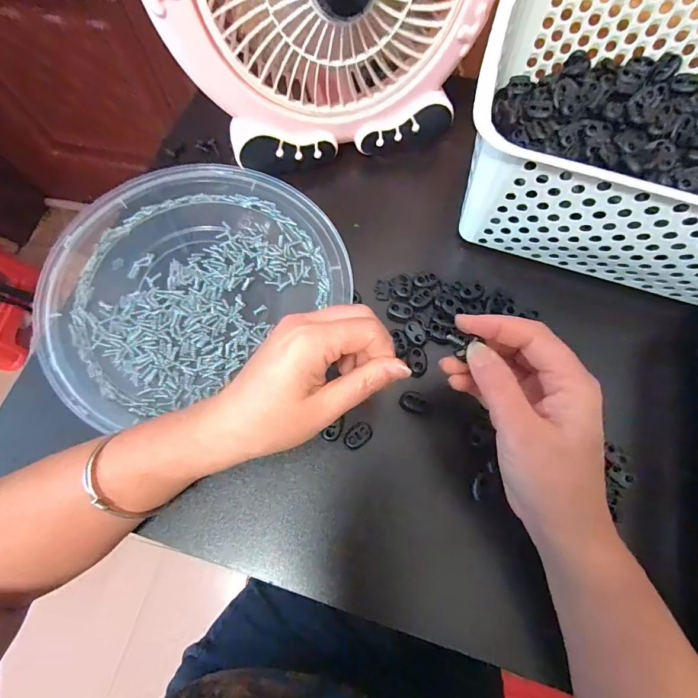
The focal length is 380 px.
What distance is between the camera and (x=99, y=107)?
979 mm

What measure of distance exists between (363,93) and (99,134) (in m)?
1.056

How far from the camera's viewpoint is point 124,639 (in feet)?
2.196

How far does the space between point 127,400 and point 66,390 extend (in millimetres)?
41

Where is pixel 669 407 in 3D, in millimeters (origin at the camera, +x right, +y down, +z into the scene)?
(254, 47, 301)

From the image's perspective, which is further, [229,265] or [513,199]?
[229,265]

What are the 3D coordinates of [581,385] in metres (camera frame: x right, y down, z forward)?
(0.121, 0.019, 0.197)

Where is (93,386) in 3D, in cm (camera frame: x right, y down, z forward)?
(-19.3, 2.8, 28.7)

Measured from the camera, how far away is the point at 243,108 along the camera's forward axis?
325 mm

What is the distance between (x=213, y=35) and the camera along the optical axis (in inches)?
10.55

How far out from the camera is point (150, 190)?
0.337 meters

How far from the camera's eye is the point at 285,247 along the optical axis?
329 millimetres

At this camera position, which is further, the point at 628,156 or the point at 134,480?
the point at 628,156

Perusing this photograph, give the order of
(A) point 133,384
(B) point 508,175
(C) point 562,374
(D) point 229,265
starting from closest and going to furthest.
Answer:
(C) point 562,374 < (B) point 508,175 < (A) point 133,384 < (D) point 229,265

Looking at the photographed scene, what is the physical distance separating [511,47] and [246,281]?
327 millimetres

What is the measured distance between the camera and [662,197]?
0.752ft

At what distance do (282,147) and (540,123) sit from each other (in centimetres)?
22.2

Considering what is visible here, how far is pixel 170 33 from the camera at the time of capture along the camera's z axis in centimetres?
26.4

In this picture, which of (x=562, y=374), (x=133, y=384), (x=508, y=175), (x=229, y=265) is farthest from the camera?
(x=229, y=265)

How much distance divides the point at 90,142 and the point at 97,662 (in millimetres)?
1200

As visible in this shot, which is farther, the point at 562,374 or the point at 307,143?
the point at 307,143

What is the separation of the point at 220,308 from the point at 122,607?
28.22 inches

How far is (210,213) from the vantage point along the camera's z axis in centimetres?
34.1
